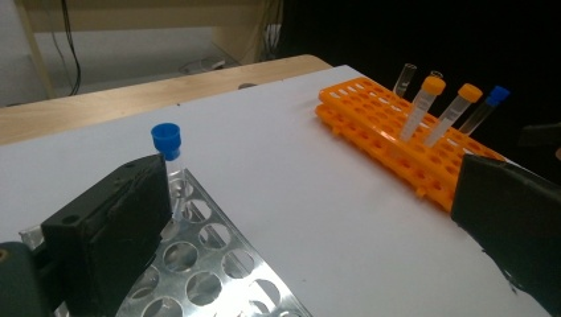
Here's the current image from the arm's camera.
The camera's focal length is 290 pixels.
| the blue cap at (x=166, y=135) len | 2 cm |
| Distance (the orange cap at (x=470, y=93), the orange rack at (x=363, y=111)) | 13 cm |
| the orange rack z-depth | 40 cm |
